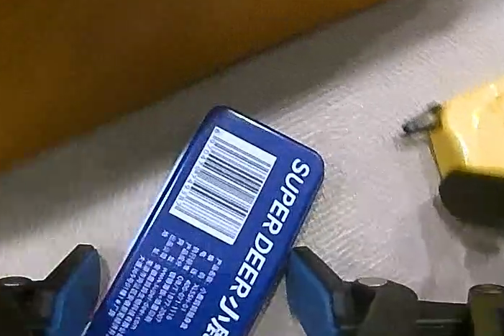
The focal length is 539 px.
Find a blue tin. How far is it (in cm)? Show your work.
Position in the image: (203, 264)
Endpoints: (141, 229), (269, 298)
Size in pixels = √((269 − 141)² + (298 − 229)²) = 145 px
Actual size ≈ 4.2 cm
Depth = focal length × actual size ÷ size in pixels = 539 × 4.2 ÷ 145 = 15.6 cm
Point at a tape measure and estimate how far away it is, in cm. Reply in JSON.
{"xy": [497, 133], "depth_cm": 15.7}
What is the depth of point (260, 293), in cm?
14.8
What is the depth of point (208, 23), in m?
0.15
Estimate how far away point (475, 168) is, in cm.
15.2
